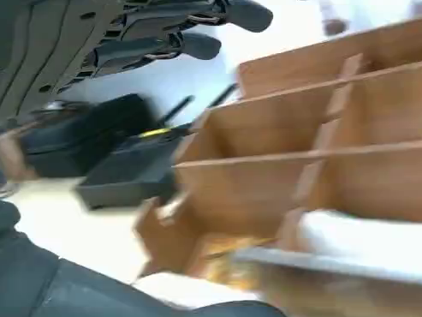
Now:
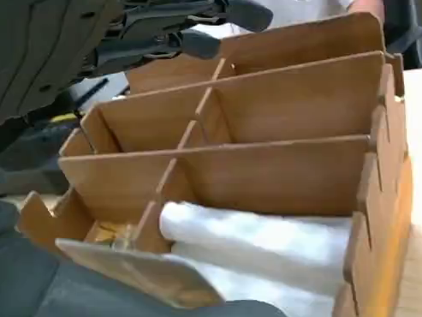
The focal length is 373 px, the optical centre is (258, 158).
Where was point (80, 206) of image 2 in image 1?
[193, 217]
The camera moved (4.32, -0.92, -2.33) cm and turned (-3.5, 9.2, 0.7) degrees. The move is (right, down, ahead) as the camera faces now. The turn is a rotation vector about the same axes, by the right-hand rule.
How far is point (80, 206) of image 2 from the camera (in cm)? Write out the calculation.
Match in image 1: (193, 217)
Lens distortion: small
Corrected for the turn = (193, 217) rotated by (3.5, -9.2, -0.7) degrees = (130, 197)
Shift in x = 130 - 80 = 50 px
Pixels from centre = 130 - 258 = -128 px
Depth = (focal length × move right - pixels from centre × move ahead) / shift = (373 × 4.32 - (-128) × (-2.33)) / 50 = (1611.36 - 298.24) / 50 = 1313.12 / 50 = 26.3 cm
